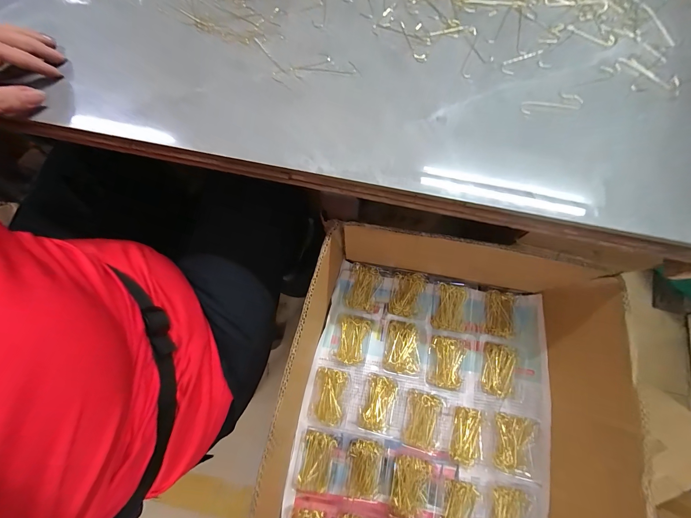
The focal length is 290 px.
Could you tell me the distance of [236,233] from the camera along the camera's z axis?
84.1 centimetres

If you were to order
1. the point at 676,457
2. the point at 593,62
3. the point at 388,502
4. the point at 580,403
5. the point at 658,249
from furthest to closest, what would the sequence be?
the point at 676,457 > the point at 388,502 > the point at 580,403 > the point at 593,62 > the point at 658,249

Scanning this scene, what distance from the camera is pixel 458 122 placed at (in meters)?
0.292

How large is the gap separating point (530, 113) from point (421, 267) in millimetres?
237

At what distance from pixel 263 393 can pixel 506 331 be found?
79.3 cm

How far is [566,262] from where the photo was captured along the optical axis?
323 mm

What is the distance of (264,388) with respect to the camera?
955 mm

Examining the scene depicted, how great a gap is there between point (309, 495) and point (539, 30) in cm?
63.5

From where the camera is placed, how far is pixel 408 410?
0.431 m

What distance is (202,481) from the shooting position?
0.907 meters

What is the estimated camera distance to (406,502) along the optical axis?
1.279 feet

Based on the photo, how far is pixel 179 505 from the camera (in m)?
0.900

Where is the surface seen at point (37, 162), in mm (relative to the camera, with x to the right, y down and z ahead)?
(-698, -217, 667)

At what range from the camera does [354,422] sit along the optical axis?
425mm

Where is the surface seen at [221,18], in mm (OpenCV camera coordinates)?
(-135, -260, 319)

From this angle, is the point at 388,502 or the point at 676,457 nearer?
the point at 388,502

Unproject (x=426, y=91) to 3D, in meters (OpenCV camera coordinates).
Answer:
(0.080, -0.165, 0.292)

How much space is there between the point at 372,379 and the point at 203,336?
24.1 cm

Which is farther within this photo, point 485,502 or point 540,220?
point 485,502

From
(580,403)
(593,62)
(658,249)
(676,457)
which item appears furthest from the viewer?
(676,457)

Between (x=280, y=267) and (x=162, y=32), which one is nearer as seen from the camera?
(x=162, y=32)

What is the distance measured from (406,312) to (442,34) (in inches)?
13.87

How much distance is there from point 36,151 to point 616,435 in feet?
3.638
